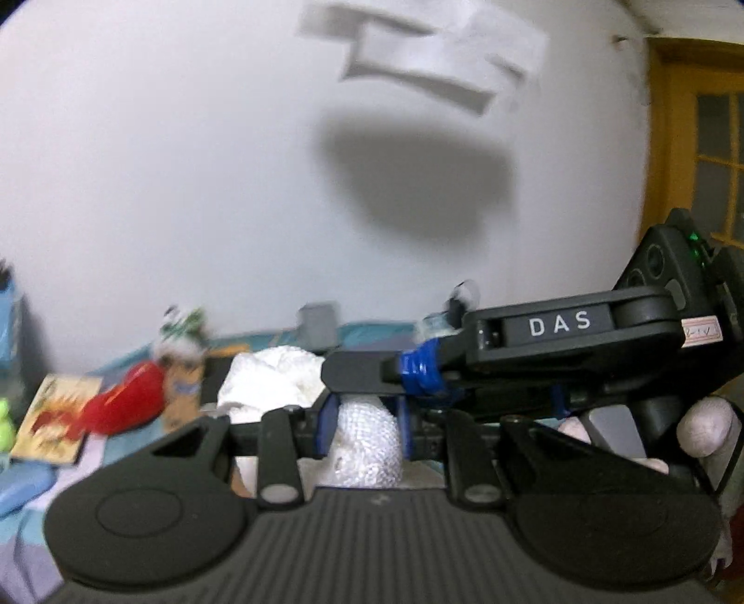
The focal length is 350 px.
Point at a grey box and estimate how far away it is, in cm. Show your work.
Position in the image: (319, 323)
Edge pixels: (297, 328), (339, 326)
Span in pixels = √((339 − 297)² + (328 − 326)²) = 42 px
True span ≈ 7.5 cm
Distance from the camera = focal length × true span / span in pixels = 350 × 7.5 / 42 = 62.5 cm
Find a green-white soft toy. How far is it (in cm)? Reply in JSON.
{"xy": [182, 330], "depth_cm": 55.0}
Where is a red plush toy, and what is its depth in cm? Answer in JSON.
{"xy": [126, 404], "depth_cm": 39.6}
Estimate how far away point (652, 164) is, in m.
1.09
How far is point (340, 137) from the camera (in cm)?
60.3
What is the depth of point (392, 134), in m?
0.64
